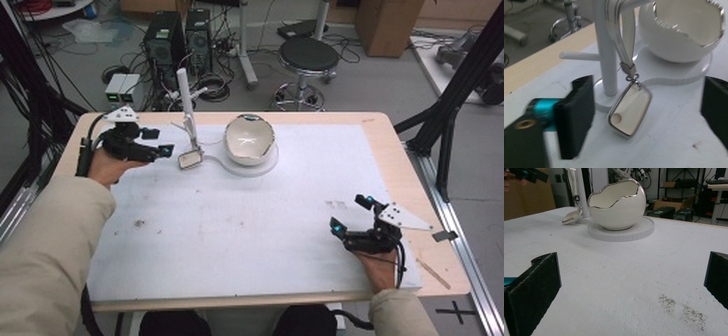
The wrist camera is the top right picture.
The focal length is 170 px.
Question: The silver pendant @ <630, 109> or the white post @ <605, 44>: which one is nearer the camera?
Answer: The white post

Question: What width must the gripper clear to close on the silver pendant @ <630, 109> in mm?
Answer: 41 mm

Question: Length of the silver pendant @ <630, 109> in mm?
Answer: 66 mm

